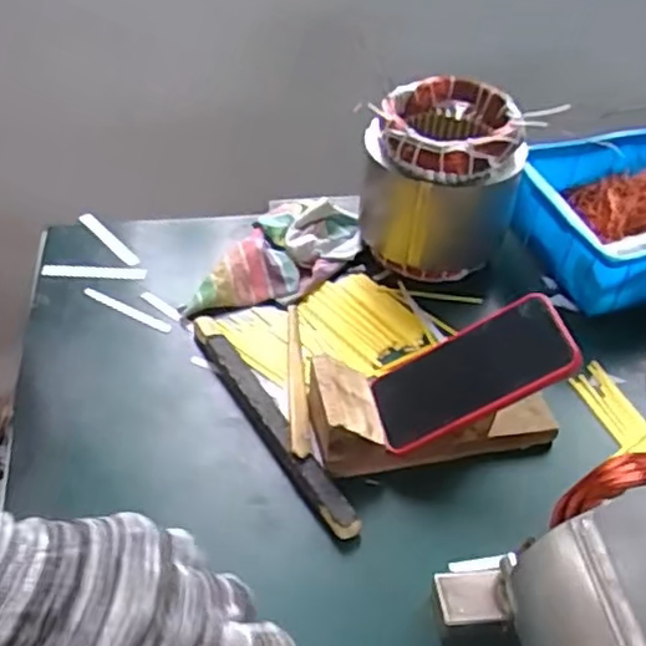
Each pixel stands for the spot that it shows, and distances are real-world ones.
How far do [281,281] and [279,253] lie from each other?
0.107ft

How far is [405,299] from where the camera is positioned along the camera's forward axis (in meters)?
0.802

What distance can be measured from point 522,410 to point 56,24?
1183mm

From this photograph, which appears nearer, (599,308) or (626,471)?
(626,471)

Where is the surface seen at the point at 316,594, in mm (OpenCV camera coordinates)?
(-5, 200, 560)

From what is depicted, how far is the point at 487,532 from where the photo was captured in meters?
0.602

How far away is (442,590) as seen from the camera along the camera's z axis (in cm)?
53.6

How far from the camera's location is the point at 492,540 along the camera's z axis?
596 mm

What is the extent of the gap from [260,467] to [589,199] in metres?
0.496

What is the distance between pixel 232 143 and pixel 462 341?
3.228 ft

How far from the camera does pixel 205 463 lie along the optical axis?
2.091 feet

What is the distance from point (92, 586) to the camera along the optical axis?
0.809 ft

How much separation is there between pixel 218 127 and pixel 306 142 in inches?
6.90

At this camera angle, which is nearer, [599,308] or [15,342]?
[599,308]

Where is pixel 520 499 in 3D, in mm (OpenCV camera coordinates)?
(162, 145, 632)

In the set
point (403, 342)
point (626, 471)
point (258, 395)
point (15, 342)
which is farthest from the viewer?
point (15, 342)

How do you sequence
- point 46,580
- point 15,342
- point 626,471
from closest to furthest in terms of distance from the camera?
point 46,580, point 626,471, point 15,342

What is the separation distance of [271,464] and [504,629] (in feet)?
0.705

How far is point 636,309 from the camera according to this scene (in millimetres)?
796

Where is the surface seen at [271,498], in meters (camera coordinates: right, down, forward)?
(-0.041, 0.140, 0.607)

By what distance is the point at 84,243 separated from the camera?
2.706 ft

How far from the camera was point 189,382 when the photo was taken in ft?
2.267

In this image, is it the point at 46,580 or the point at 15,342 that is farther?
the point at 15,342
